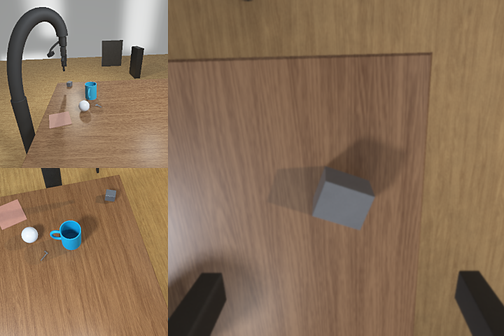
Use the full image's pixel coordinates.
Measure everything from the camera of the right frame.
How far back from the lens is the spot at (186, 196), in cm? Roughly 24.8 centimetres from the viewpoint.
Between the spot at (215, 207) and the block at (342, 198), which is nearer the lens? The block at (342, 198) is closest.
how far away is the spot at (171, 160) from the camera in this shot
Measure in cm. Somewhere near 23.8 centimetres.
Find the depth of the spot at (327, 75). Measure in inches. 8.7 inches.
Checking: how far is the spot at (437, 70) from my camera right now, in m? Roughly 0.904 metres.
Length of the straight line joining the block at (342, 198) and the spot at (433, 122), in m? ~0.816 metres
